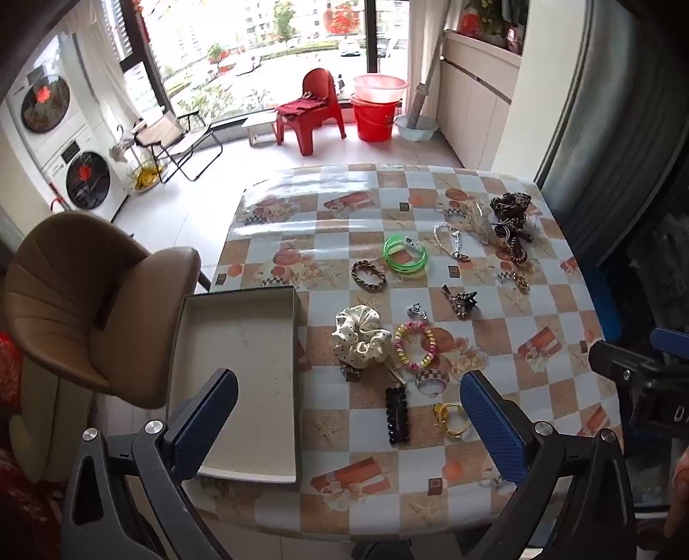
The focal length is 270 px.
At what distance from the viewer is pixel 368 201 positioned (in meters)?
0.54

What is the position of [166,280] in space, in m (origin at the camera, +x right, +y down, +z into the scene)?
(-0.518, -0.040, 0.635)

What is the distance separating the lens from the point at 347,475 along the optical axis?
0.30 meters

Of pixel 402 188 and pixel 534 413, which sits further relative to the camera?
pixel 402 188

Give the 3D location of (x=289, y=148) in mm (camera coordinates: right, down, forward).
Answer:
(-427, -1077, 1718)

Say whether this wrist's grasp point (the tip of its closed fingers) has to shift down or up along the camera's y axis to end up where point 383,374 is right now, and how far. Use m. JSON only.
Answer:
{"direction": "down", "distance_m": 0.081}

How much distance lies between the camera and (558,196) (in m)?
0.50

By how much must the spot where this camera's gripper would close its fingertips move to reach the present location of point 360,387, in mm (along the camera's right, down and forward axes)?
(19, 98, 233)

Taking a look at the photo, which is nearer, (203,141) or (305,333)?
(305,333)

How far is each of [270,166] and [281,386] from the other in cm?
166.2

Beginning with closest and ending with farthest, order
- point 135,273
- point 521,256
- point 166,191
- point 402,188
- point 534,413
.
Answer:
point 534,413
point 521,256
point 402,188
point 135,273
point 166,191

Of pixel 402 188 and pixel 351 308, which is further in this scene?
pixel 402 188

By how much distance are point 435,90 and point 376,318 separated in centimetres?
192.1

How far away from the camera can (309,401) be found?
14.06 inches

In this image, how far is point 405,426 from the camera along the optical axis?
1.070 feet

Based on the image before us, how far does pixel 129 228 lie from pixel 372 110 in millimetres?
1964

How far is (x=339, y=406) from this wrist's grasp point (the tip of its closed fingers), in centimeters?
25.3

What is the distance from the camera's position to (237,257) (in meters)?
0.49

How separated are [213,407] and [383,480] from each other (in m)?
0.31

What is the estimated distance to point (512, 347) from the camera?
1.219ft

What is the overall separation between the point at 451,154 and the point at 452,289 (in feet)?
5.38

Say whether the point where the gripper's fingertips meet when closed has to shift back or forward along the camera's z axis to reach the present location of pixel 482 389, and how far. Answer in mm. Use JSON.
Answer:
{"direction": "back", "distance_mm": 39}

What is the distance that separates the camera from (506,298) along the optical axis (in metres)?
0.42

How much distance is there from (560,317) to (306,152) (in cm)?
173.1

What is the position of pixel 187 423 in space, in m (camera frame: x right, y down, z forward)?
(-0.054, 0.043, 0.070)

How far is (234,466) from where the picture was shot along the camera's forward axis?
30.3cm

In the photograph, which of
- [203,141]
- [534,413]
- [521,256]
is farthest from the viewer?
[203,141]
